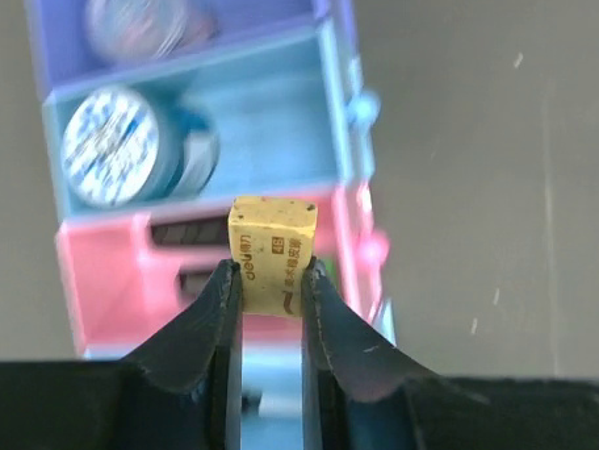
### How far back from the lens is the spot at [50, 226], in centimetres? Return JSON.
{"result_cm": 37.8}

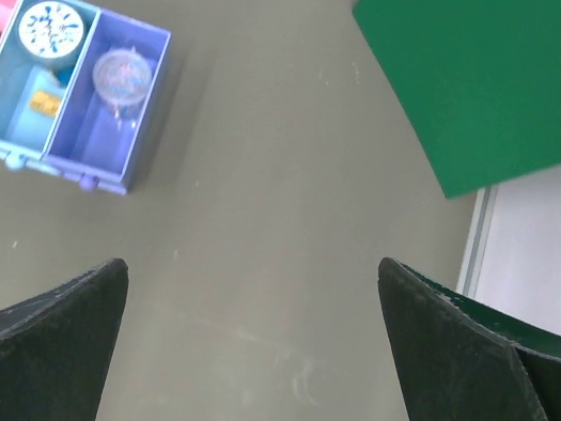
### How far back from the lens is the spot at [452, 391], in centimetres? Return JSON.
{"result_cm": 9.5}

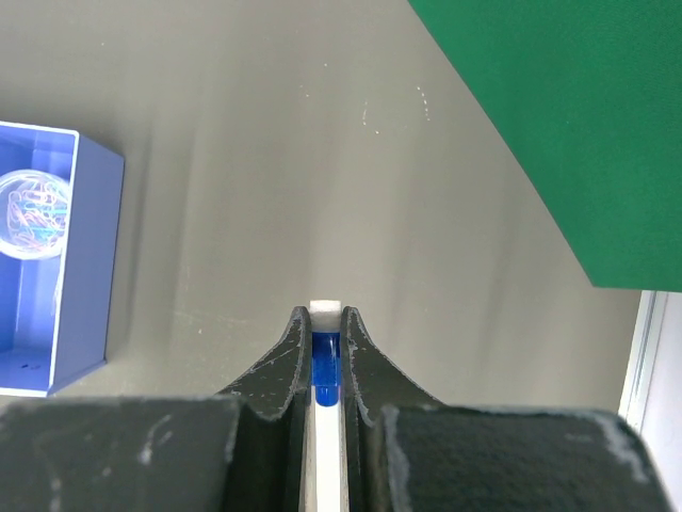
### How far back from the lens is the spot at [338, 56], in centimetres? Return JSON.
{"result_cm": 33.3}

